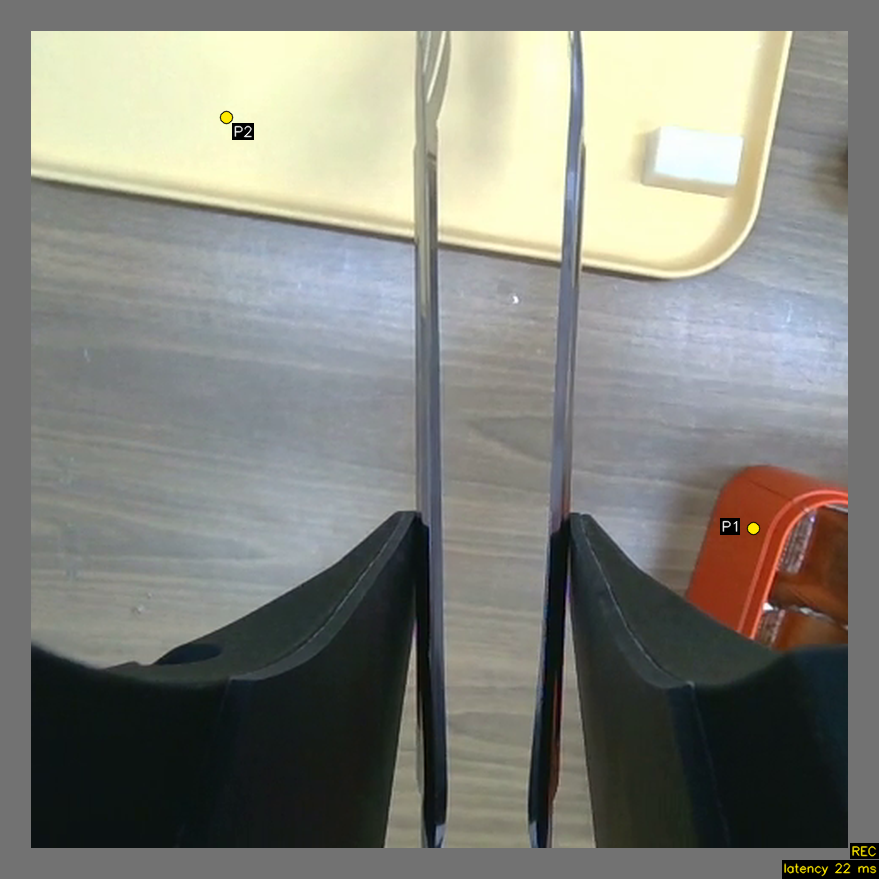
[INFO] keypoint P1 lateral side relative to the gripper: right
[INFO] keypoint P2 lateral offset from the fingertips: left 10.6 cm
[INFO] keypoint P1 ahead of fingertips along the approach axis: 5.9 cm
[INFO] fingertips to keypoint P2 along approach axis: 17.8 cm
